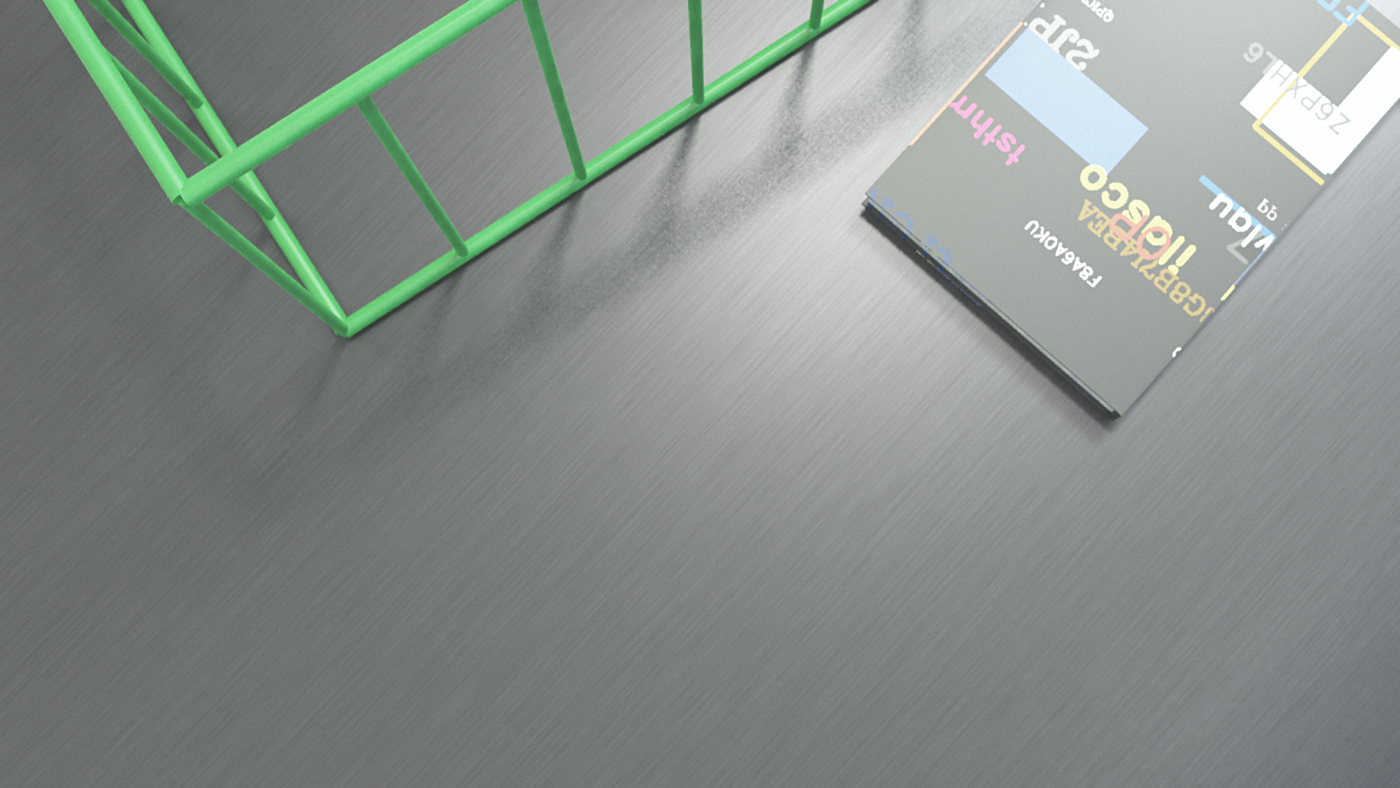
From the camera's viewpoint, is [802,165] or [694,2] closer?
[694,2]

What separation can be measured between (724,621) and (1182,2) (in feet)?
0.912

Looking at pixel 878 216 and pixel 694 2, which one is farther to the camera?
pixel 878 216

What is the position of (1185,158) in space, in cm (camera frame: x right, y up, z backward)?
(17.4, 8.4, -61.6)

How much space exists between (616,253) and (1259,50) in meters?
0.243

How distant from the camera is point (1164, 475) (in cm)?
61.5

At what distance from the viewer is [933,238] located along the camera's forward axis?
613 millimetres

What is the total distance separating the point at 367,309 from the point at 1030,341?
23.9 cm

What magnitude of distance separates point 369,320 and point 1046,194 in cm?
24.7

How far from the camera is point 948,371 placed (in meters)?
0.621

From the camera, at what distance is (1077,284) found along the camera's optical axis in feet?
2.001

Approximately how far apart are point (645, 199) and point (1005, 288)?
13.4 cm

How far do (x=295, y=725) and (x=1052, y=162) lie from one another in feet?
1.097

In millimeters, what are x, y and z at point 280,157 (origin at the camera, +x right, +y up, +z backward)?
(-155, 87, -635)

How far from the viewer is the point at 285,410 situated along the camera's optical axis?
0.622 metres

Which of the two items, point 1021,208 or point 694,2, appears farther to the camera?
point 1021,208

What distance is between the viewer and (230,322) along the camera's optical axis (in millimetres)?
627

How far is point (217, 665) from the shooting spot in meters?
0.609

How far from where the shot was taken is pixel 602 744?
0.604 metres

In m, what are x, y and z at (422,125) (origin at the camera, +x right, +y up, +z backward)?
(-0.102, 0.099, -0.636)

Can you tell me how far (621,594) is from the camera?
61.1 centimetres
